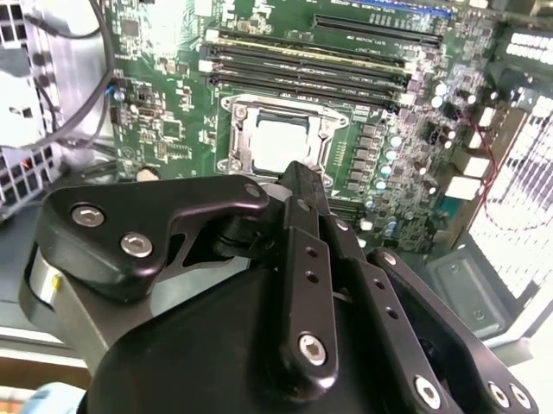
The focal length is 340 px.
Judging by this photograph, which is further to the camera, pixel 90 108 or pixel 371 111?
pixel 371 111

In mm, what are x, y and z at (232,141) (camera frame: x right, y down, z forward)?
(-36, -53, 288)

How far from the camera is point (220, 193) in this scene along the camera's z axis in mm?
104

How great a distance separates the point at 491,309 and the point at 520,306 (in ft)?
0.087

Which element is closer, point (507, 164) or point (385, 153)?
point (507, 164)

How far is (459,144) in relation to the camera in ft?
0.919

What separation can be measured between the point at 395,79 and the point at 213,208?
8.34 inches

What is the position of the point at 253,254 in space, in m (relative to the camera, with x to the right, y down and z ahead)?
(-0.007, 0.017, 0.114)

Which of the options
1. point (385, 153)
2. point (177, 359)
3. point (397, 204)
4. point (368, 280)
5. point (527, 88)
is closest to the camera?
point (177, 359)

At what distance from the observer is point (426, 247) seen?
338 millimetres

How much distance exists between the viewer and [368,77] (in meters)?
0.257

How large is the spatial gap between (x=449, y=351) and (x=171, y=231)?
0.082 meters

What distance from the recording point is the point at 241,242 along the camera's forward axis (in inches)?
4.40

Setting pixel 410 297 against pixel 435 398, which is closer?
pixel 435 398

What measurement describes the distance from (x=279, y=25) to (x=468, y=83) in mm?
149

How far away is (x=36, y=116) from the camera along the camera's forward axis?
0.212m

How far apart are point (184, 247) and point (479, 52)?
0.854 ft

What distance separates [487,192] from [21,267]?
0.360 metres

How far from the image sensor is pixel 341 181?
30.6cm

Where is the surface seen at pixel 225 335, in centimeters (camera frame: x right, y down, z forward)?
(-1.0, 2.7, 6.9)

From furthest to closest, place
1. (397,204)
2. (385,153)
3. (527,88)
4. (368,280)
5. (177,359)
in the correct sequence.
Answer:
1. (397,204)
2. (385,153)
3. (527,88)
4. (368,280)
5. (177,359)

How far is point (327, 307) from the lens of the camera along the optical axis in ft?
0.251

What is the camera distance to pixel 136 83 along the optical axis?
0.272 m
